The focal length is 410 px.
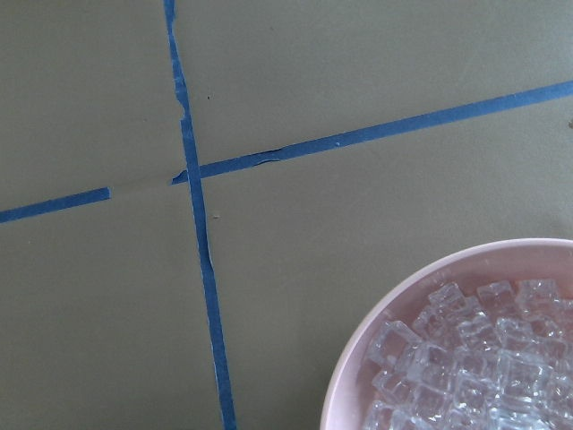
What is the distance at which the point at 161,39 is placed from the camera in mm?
344

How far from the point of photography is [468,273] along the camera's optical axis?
9.47 inches

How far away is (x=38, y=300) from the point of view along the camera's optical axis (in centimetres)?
33.4

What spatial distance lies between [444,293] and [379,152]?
112 millimetres

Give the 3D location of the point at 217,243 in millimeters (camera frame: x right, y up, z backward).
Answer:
(-54, -23, -317)

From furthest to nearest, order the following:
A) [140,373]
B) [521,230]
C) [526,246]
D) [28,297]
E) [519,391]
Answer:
[28,297] > [140,373] > [521,230] > [519,391] > [526,246]

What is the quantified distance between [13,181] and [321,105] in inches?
10.49

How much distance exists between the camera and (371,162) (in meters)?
0.306

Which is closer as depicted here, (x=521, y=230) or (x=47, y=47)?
(x=521, y=230)

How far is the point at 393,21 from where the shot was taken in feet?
1.035

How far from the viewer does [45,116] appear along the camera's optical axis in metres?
0.353

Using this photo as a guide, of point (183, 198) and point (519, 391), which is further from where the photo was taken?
point (183, 198)

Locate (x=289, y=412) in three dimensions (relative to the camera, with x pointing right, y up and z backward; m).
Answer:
(0.001, -0.141, -0.294)

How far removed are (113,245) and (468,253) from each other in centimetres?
26.2

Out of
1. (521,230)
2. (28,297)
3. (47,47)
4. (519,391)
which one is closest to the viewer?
(519,391)

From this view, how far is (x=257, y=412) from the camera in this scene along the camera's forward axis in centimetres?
29.8

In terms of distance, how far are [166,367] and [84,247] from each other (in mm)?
116

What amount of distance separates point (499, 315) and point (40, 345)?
1.102ft

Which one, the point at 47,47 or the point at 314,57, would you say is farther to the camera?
the point at 47,47

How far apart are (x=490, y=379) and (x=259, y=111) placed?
23.9 cm

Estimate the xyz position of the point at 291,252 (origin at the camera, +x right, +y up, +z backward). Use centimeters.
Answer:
(0.3, -2.9, -30.7)

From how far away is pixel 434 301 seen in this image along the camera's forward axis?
251mm

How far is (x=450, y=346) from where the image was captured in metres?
0.245
